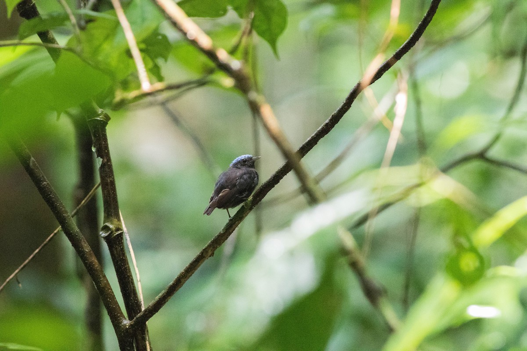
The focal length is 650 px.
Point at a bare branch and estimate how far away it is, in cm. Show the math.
Position in the image: (71, 234)
Edges: (12, 137), (128, 348)
Span in pixels = √((128 − 12)² + (348 − 137)²) = 241 px
Actual span ≈ 22.8 cm
Distance from the camera = focal length × actual span ÷ span in pixels = 650 × 22.8 ÷ 241 = 61.5 cm
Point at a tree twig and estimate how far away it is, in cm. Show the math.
Position in the image: (367, 280)
Edges: (337, 227), (395, 330)
Span in pixels = √((395 − 337)² + (330 − 227)²) = 118 px
Actual span ≈ 15.4 cm
Distance from the camera = focal length × actual span ÷ span in pixels = 650 × 15.4 ÷ 118 = 84.8 cm
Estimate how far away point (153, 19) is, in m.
0.751
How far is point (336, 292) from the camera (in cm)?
44.9
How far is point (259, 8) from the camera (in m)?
0.787
